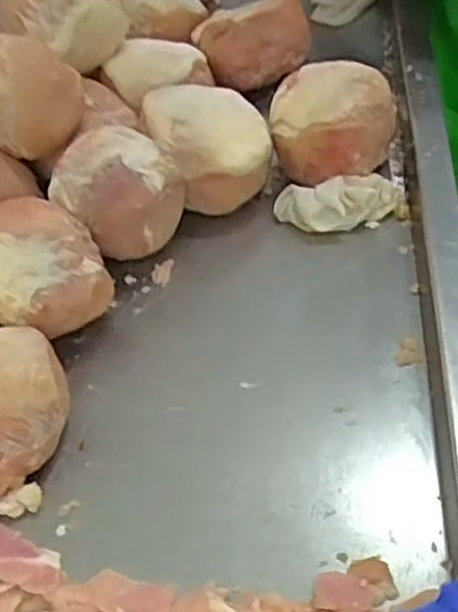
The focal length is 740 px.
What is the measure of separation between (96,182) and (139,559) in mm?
364

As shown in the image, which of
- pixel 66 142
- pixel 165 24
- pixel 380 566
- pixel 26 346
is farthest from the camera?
pixel 165 24

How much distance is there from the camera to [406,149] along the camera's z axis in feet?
2.739

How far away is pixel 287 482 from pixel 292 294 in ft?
0.653

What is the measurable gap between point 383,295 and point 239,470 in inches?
8.88

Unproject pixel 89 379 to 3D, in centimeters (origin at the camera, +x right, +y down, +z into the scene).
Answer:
(-13.2, 7.0, 69.9)

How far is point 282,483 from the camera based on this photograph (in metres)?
0.601

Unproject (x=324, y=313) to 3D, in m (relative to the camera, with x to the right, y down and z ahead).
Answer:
(0.091, 0.007, 0.706)

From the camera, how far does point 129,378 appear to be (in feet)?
2.277

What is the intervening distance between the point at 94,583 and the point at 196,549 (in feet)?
0.272

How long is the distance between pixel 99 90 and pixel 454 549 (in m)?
0.626

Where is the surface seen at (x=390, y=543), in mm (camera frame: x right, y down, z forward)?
(122, 179, 545)

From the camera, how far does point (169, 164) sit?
73.6cm

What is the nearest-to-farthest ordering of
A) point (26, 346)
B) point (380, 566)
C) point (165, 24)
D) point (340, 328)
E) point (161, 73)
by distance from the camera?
point (380, 566) < point (26, 346) < point (340, 328) < point (161, 73) < point (165, 24)

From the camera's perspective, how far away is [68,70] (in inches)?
30.20

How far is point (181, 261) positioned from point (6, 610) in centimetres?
38.3

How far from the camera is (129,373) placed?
2.290ft

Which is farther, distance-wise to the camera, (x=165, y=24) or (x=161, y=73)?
(x=165, y=24)

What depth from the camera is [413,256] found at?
0.730 m

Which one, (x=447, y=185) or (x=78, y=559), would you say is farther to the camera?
(x=447, y=185)

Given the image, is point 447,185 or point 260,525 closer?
point 260,525

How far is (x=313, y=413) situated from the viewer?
637 mm

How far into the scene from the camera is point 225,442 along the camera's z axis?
63.6 centimetres
